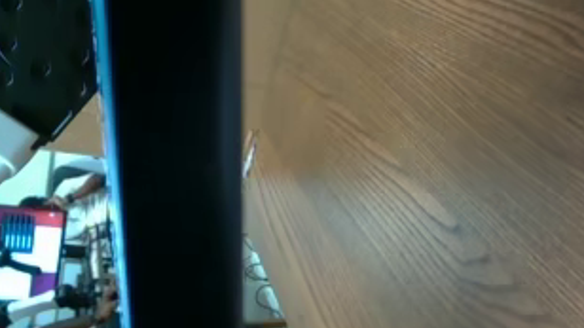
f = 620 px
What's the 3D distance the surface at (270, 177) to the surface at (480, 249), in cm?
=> 43.2cm
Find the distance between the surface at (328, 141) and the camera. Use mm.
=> 695mm
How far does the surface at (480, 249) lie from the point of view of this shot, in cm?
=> 45.2cm
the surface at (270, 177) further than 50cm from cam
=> Yep
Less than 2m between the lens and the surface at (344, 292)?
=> Yep
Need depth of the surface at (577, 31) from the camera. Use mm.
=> 402mm
